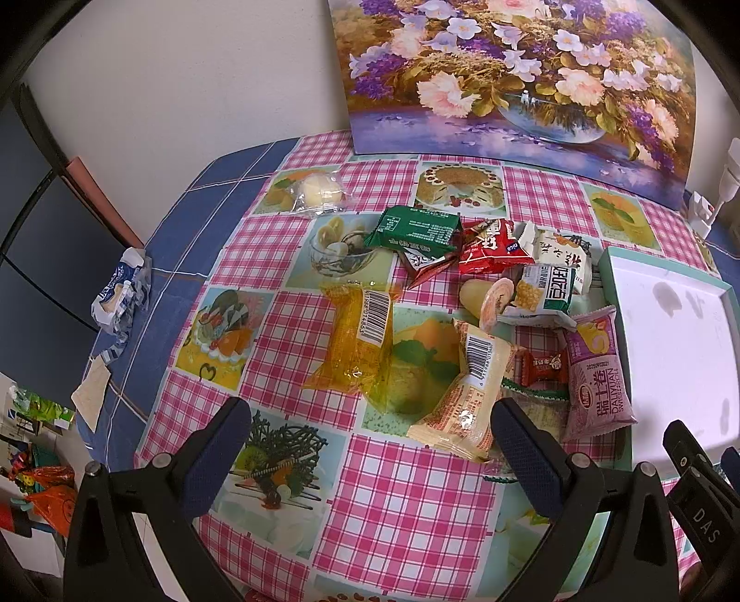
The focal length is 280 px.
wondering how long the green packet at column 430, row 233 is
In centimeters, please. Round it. 8
